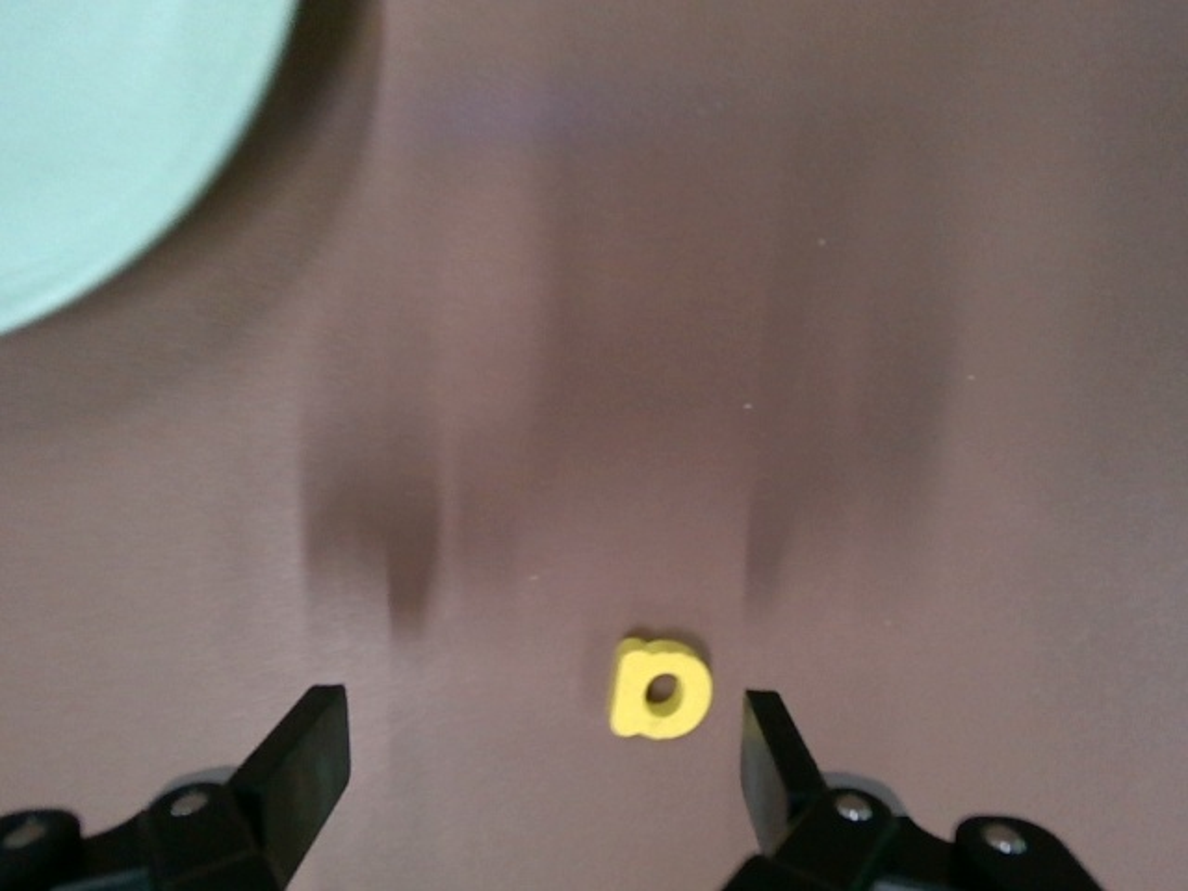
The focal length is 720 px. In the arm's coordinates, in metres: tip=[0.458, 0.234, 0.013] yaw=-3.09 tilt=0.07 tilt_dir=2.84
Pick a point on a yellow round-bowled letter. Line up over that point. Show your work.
Yellow round-bowled letter: pixel (659, 684)
Spot straight below the gripper: (550, 666)
Gap right in the image ≈ 0.029 m
Gap up in the image ≈ -0.006 m
Image right, in the arm's axes = (cos(yaw), sin(yaw)) = (cos(-3.09), sin(-3.09)) = (-0.999, -0.052)
Image up, in the arm's axes = (-sin(yaw), cos(yaw)) = (0.052, -0.999)
Move = gap right × image right + gap up × image up = 0.029 × (-0.999, -0.052) + (-0.006) × (0.052, -0.999) = (-0.029, 0.004) m
Goal = tip + move = (0.458, 0.234) + (-0.029, 0.004) = (0.429, 0.238) m
Length of the move = √((-0.029)² + 0.004²) = 0.029 m
Lined up already (within 0.02 m)? 0.029 ≥ 0.02, so no
